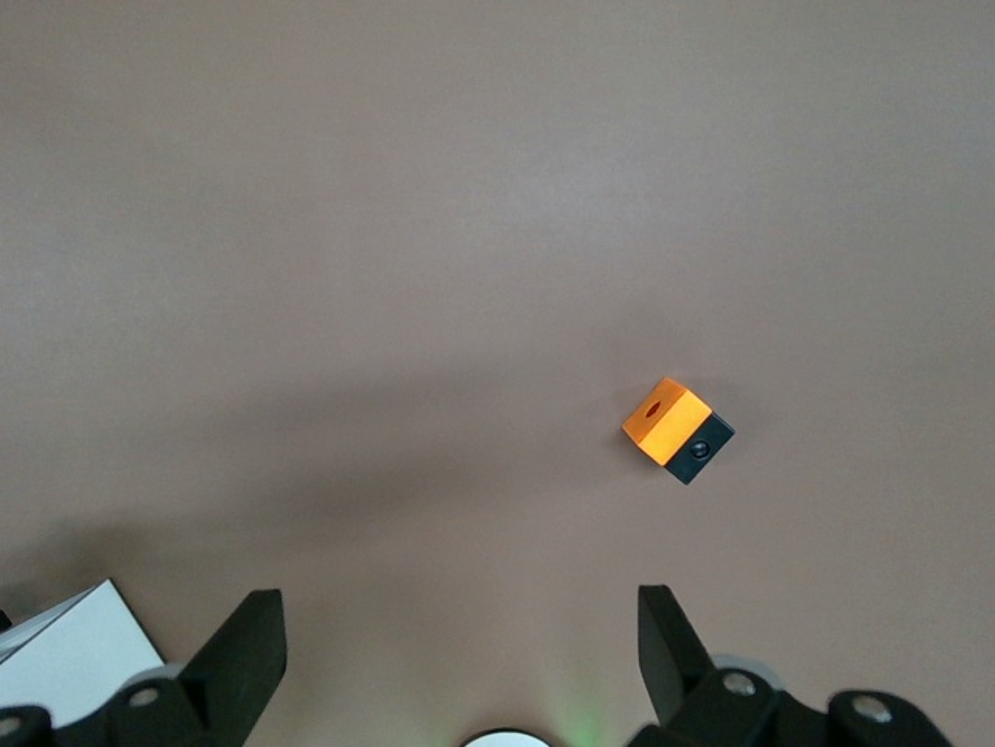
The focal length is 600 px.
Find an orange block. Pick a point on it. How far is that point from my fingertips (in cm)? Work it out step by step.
Where the fingertips would meet: pixel (461, 595), depth ≈ 16.4 cm
Orange block: pixel (672, 413), depth ≈ 56.8 cm
Forward = object depth - fingertip depth = 56.8 - 16.4 = 40.4 cm
Right of the fingertips ≈ 17.2 cm
Down from the fingertips ≈ -2.5 cm
Distance = sqrt(forward^2 + right^2 + down^2) = sqrt(40.4^2 + 17.2^2 + (-2.5)^2) = 44.0 cm
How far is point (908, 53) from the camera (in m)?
0.584
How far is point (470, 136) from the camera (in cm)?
59.0
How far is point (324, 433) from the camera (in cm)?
63.9
